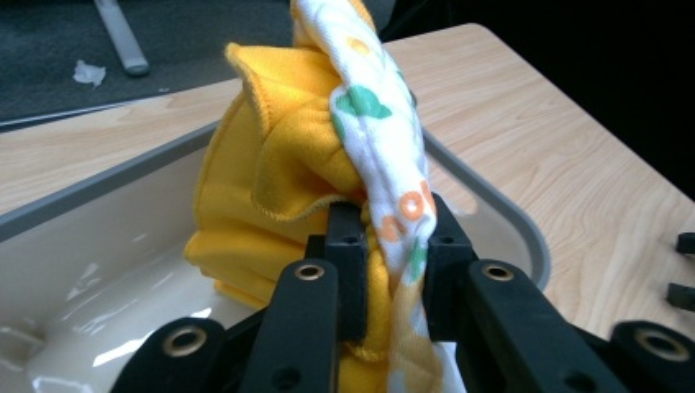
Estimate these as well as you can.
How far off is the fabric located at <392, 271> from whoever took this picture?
About 8.4 cm.
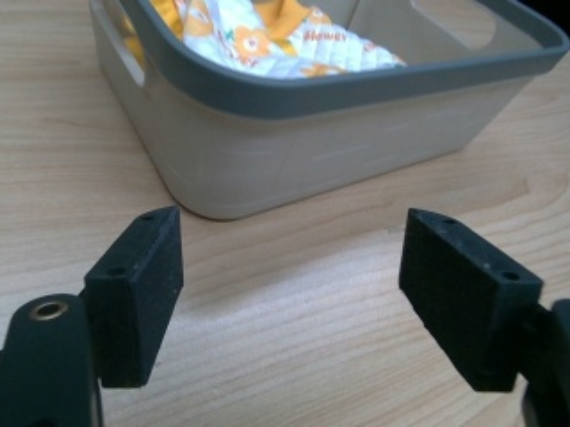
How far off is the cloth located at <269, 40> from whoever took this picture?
About 22.5 cm.
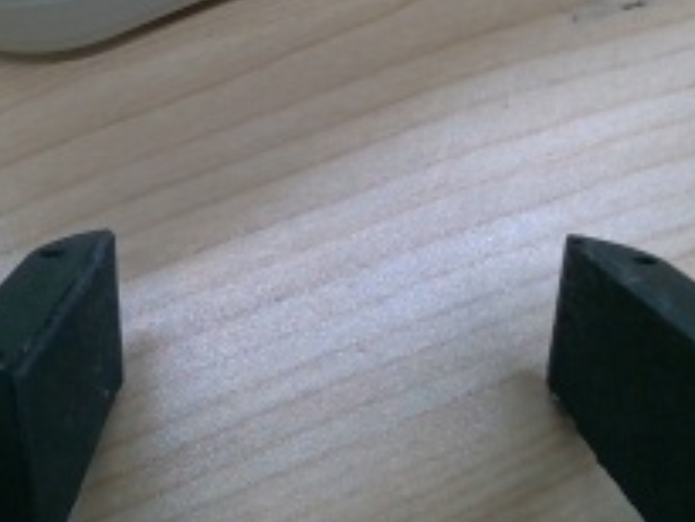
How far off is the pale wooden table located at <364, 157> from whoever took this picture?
About 12.7 cm.
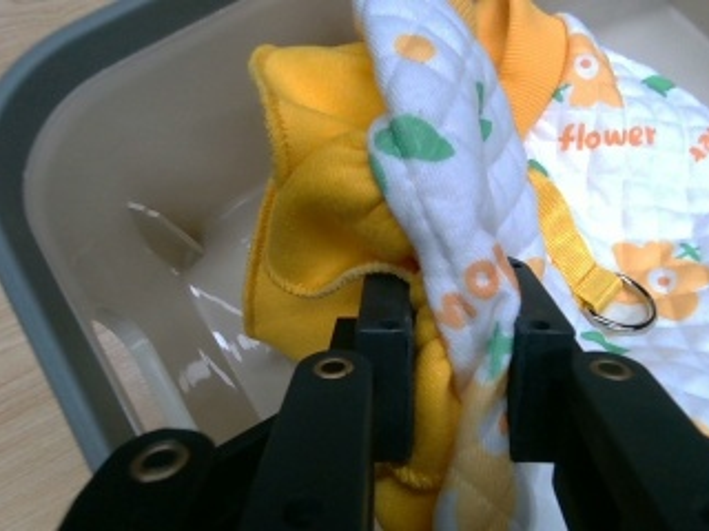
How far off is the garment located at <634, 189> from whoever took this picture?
About 14.4 cm.
